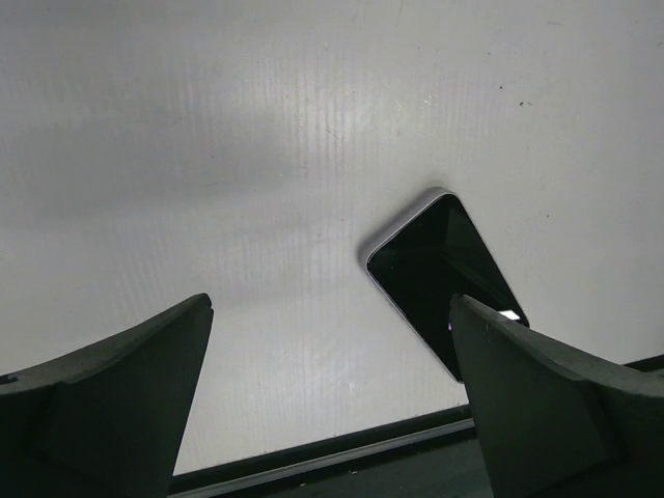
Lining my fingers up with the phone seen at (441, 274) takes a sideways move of 6.9 centimeters to the right.
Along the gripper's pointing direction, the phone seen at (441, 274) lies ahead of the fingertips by 7.3 centimeters.
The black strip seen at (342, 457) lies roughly 19.7 centimeters from the fingertips.
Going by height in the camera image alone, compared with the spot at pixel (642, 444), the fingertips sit higher.
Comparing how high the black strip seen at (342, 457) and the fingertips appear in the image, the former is lower.
